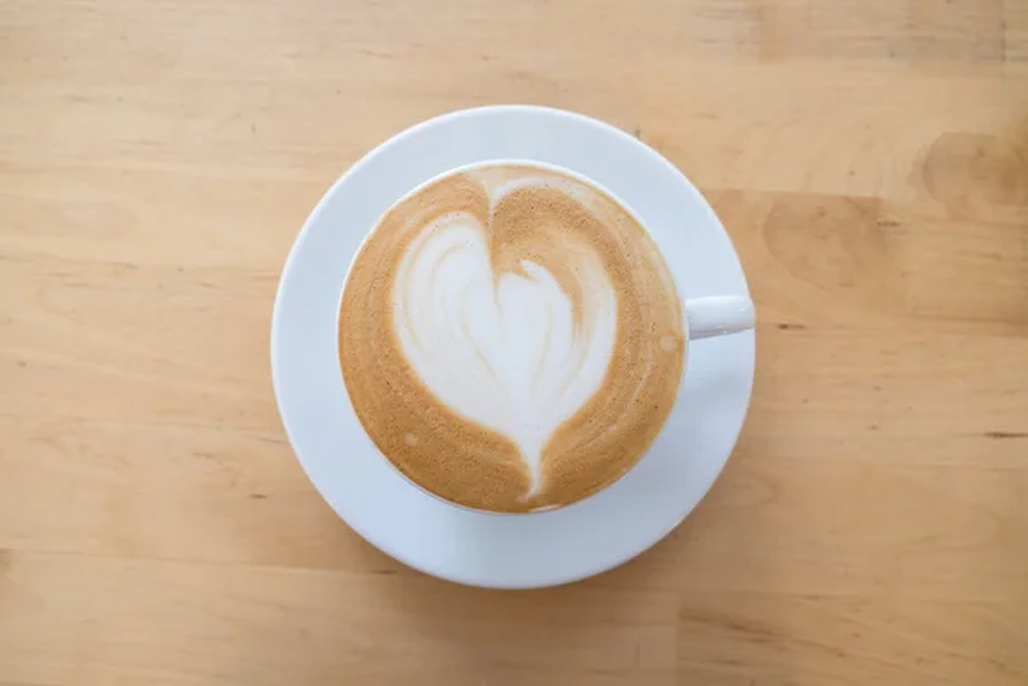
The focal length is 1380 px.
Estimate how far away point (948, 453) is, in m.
0.485
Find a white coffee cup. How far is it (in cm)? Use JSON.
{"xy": [693, 307], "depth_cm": 42.0}
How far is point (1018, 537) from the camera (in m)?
0.482
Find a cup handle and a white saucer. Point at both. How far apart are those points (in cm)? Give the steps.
Cup handle: pixel (718, 316), depth: about 42.1 cm
White saucer: pixel (453, 525), depth: about 44.3 cm
Gap in the image plane: about 10.5 cm
Depth gap = 44.3 - 42.1 = 2.2 cm
Straight-line distance = sqrt(gap in the image plane^2 + depth gap^2) = sqrt(10.5^2 + 2.2^2) = 10.7 cm
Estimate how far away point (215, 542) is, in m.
0.481
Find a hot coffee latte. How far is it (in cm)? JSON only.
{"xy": [511, 336], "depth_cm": 40.6}
